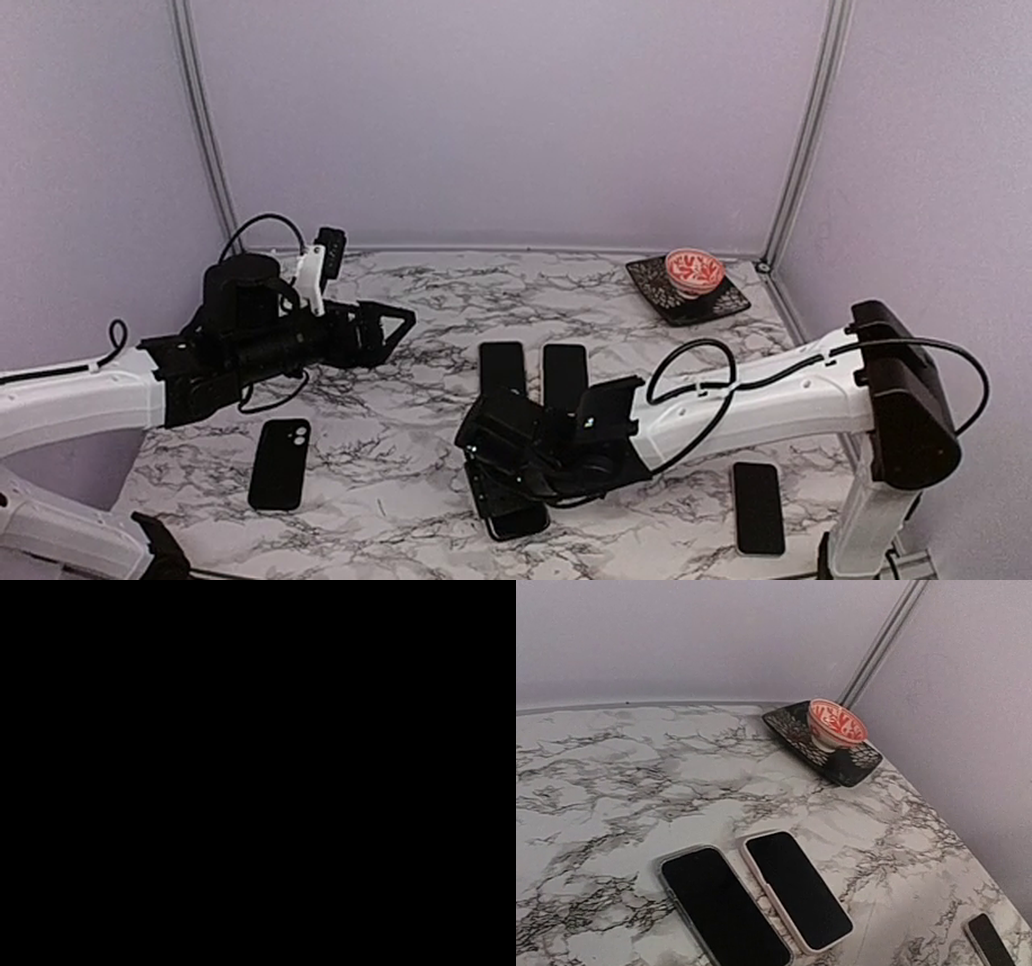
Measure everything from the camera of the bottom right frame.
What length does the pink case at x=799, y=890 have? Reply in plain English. 15 cm.
